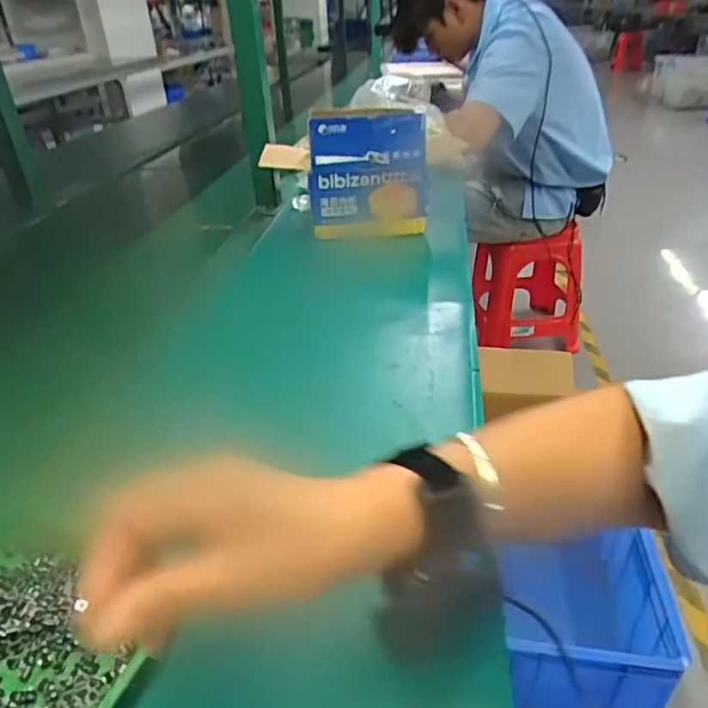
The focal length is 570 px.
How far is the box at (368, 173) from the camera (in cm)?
81.3
